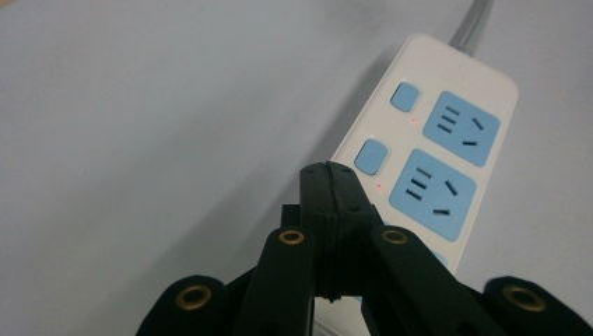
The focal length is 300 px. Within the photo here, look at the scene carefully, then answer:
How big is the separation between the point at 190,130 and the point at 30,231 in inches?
3.55

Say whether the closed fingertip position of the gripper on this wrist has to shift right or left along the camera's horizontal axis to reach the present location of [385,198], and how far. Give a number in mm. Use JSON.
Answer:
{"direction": "right", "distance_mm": 31}

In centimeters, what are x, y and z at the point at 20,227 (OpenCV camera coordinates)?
(-13.3, 2.9, 14.6)

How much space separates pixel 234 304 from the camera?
6.0 centimetres

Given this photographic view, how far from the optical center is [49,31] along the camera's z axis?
0.19m

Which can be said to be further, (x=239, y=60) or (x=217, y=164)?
(x=239, y=60)

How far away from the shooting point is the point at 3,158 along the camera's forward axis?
157 millimetres

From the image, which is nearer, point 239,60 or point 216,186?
point 216,186

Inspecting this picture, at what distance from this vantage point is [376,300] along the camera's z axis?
7.0 cm

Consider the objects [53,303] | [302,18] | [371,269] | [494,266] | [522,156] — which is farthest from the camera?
[302,18]

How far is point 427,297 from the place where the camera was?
53mm

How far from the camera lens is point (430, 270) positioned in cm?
6.0

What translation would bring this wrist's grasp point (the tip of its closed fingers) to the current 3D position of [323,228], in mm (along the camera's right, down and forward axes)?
(-3, 8, -34)

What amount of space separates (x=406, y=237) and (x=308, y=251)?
0.02 m

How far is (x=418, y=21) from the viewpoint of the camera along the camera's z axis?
223 millimetres

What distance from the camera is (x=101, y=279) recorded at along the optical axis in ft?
0.46

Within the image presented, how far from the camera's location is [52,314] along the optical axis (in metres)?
0.13

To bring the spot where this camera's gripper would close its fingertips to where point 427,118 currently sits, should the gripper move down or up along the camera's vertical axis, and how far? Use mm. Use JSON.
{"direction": "up", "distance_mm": 33}

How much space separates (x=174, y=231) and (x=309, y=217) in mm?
99

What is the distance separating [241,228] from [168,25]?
143mm

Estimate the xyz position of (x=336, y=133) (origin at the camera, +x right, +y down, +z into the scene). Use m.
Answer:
(0.024, -0.021, 0.181)

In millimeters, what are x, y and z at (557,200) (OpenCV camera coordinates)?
(154, 19, 178)

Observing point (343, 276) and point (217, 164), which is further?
point (217, 164)

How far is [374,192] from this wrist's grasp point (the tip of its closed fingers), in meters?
0.04

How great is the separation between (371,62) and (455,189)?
0.10 meters

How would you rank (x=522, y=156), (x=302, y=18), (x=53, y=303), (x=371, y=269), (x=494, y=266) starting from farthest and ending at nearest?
(x=302, y=18) > (x=522, y=156) > (x=494, y=266) > (x=53, y=303) > (x=371, y=269)

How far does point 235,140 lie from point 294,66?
6.5 centimetres
